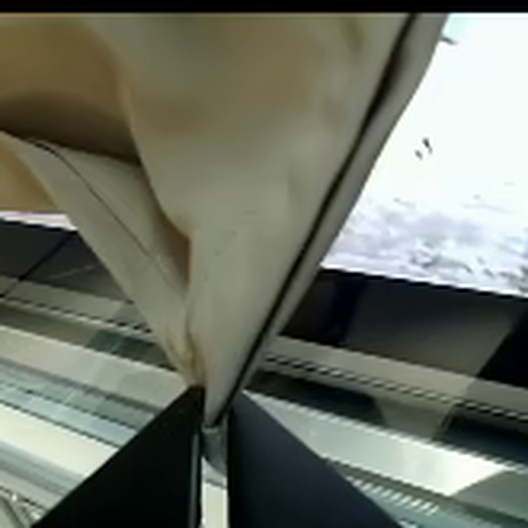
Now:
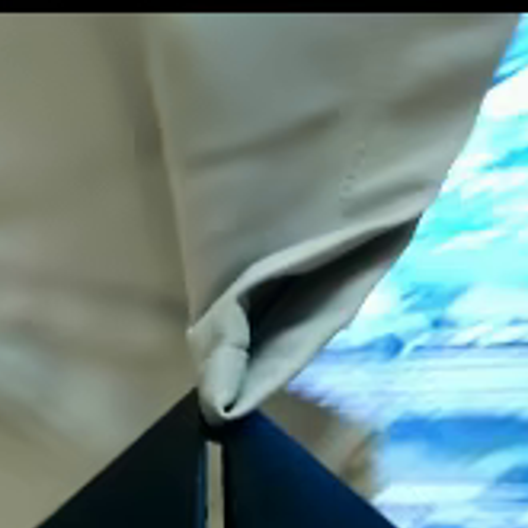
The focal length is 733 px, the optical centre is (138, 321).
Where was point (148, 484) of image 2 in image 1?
on the gripper
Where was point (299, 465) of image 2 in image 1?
on the gripper
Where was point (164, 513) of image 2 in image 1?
on the gripper
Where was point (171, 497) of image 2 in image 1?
on the gripper
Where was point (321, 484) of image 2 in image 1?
on the gripper
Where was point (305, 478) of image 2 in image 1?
on the gripper
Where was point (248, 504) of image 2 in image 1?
on the gripper
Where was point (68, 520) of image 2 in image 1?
on the gripper
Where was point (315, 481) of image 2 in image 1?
on the gripper
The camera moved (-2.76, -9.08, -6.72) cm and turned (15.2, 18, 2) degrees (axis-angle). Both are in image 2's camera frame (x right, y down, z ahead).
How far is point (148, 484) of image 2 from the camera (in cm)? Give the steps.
In image 1: it moves with the camera, so can't triangulate
Estimated depth ≈ 11.7 cm
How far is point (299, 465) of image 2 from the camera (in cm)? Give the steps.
In image 1: it moves with the camera, so can't triangulate
Estimated depth ≈ 12.7 cm
